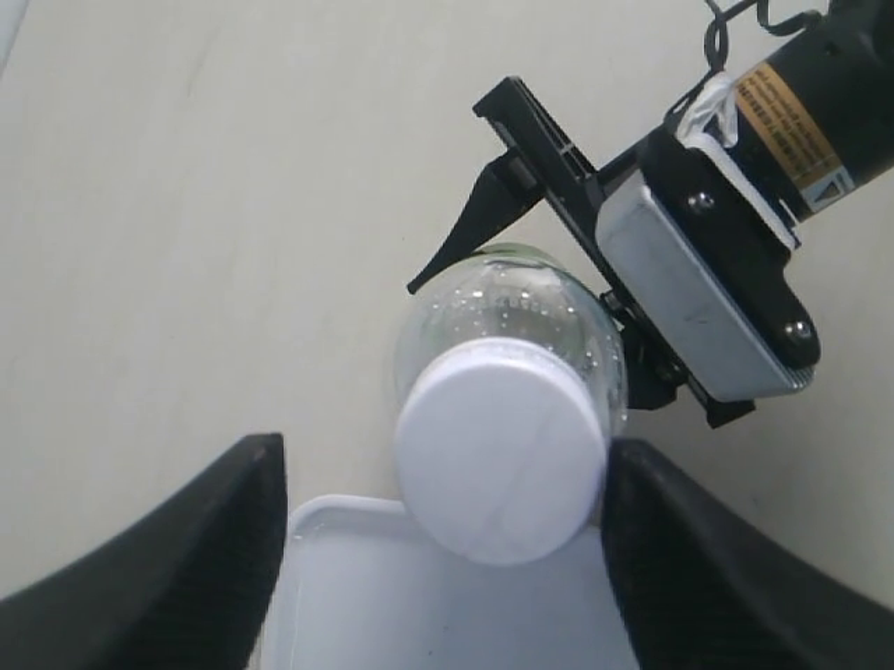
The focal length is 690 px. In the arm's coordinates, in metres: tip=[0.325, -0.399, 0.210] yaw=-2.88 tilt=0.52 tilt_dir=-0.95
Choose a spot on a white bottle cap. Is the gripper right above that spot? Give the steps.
White bottle cap: at (500, 445)
Going straight down, the gripper lands at: (465, 478)
Error right in the picture ~ 0.007 m
Error up in the picture ~ 0.006 m
Picture right, in the arm's axes = (cos(yaw), sin(yaw)) = (cos(-2.88), sin(-2.88)) = (-0.966, -0.259)
Picture up, in the arm's axes = (-sin(yaw), cos(yaw)) = (0.259, -0.966)
Move = error right * picture right + error up * picture up = 0.007 * (-0.966, -0.259) + 0.006 * (0.259, -0.966) = (-0.005, -0.008) m
Target = tip + move = (0.325, -0.399) + (-0.005, -0.008) = (0.320, -0.407) m
Length of the move = sqrt((-0.005)**2 + (-0.008)**2) = 0.009 m
Lined up (within 0.02 m)? 0.009 < 0.02, so yes
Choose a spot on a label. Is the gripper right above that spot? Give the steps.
Label: at (799, 145)
Going straight down, the gripper lands at: (465, 478)
Error right in the picture ~ 0.095 m
Error up in the picture ~ 0.100 m
Picture right, in the arm's axes = (cos(yaw), sin(yaw)) = (cos(-2.88), sin(-2.88)) = (-0.966, -0.259)
Picture up, in the arm's axes = (-sin(yaw), cos(yaw)) = (0.259, -0.966)
Move = error right * picture right + error up * picture up = 0.095 * (-0.966, -0.259) + 0.100 * (0.259, -0.966) = (-0.066, -0.121) m
Target = tip + move = (0.325, -0.399) + (-0.066, -0.121) = (0.259, -0.520) m
Length of the move = sqrt((-0.066)**2 + (-0.121)**2) = 0.138 m
Lined up (within 0.02 m)? 0.138 >= 0.02, so no
